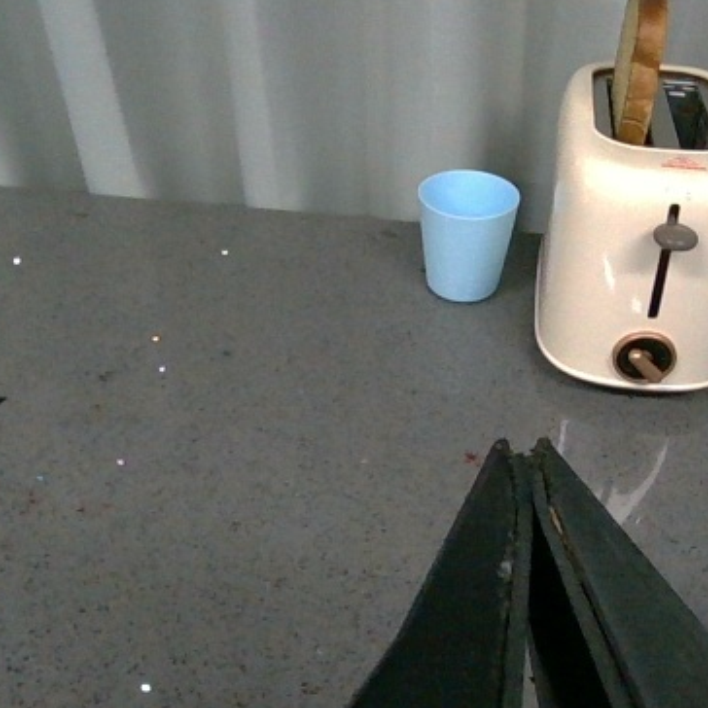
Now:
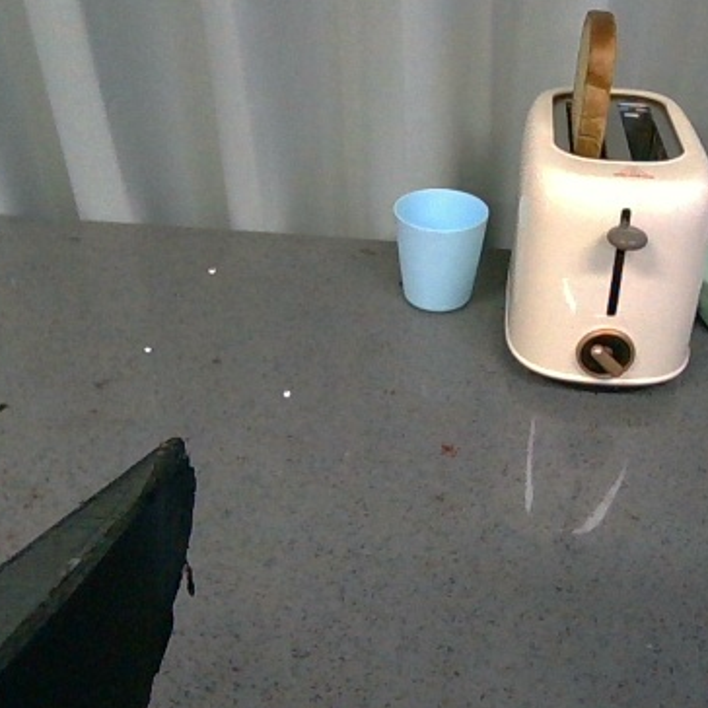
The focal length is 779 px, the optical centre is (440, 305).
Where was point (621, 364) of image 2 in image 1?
[660, 369]
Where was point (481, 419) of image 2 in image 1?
[508, 424]
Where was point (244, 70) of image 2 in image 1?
[259, 39]
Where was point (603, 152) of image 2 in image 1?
[649, 137]
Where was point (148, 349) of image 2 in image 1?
[156, 337]
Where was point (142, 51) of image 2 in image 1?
[152, 16]
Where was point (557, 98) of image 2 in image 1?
[597, 74]
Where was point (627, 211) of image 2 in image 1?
[675, 207]
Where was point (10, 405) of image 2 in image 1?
[9, 398]
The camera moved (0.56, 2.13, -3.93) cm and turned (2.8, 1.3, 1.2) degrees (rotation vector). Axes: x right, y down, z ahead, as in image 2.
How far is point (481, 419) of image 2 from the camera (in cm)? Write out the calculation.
Same point in image 1: (508, 424)
Lens distortion: small
With the camera's turn undone = (508, 424) rotated by (-2.8, -1.3, -1.2) degrees = (494, 462)
Shift in y = 462 − 419 = 43 px
Pixels from centre = 462 − 305 = 157 px
Depth = (focal length × move down − pixels from centre × move ahead) / shift = (779 × 2.13 − 157 × (-3.93)) / 43 = (1659.27 − (-617.01)) / 43 = 2276.28 / 43 = 52.9 cm
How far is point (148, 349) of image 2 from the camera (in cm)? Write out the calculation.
Same point in image 1: (156, 337)
Lens distortion: small
With the camera's turn undone = (156, 337) rotated by (-2.8, -1.3, -1.2) degrees = (136, 382)
Shift in y = 382 − 349 = 33 px
Pixels from centre = 382 − 305 = 77 px
Depth = (focal length × move down − pixels from centre × move ahead) / shift = (779 × 2.13 − 77 × (-3.93)) / 33 = (1659.27 − (-302.61)) / 33 = 1961.88 / 33 = 59.5 cm
